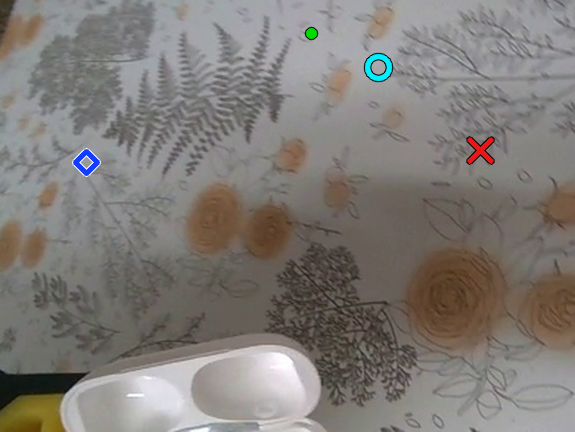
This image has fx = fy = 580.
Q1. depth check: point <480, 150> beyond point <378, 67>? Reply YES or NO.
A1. NO

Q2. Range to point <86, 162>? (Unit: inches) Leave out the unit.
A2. 16.3

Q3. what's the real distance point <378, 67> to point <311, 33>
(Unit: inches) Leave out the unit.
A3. 2.1

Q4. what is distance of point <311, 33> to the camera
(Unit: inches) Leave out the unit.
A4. 12.3

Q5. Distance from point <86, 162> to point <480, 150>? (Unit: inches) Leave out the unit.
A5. 11.2

